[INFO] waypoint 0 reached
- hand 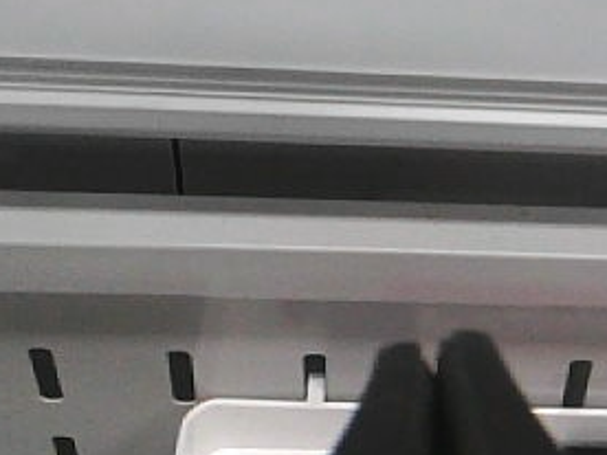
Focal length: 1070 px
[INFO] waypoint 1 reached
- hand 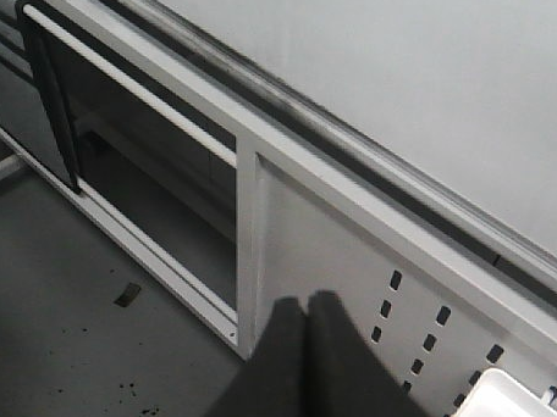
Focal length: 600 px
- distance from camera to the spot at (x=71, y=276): 124 cm
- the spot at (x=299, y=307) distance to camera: 11 cm
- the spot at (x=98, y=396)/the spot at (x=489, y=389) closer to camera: The spot at (x=489, y=389)
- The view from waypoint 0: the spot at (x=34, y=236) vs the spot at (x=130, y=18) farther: The spot at (x=34, y=236)
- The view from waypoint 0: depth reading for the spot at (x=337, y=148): 27 cm
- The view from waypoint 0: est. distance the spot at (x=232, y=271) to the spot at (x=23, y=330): 7 cm
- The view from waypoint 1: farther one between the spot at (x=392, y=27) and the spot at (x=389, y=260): The spot at (x=389, y=260)
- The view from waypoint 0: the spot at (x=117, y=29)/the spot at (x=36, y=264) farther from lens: The spot at (x=36, y=264)
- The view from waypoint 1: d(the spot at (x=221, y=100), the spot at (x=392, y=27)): 18 cm
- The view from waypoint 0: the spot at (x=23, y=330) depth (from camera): 33 cm
